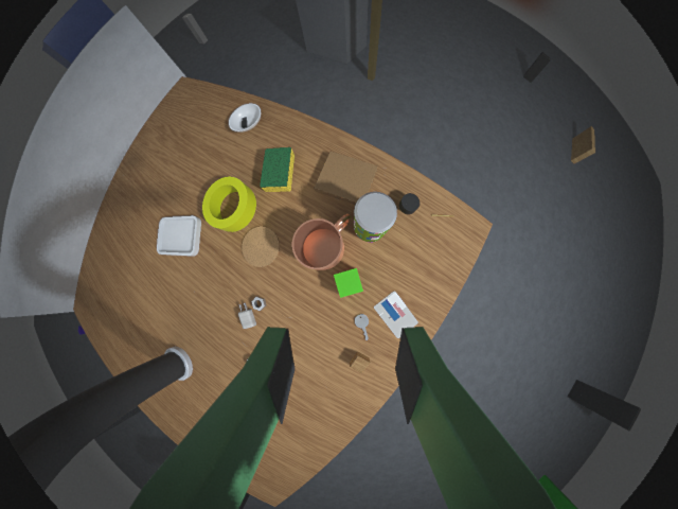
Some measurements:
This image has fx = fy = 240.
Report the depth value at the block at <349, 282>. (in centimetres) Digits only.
42.3
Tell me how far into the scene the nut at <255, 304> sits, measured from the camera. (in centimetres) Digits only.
46.5
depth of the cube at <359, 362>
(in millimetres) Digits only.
425
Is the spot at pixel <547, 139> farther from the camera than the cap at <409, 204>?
Yes.
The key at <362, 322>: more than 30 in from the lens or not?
No.
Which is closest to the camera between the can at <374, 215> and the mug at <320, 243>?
can
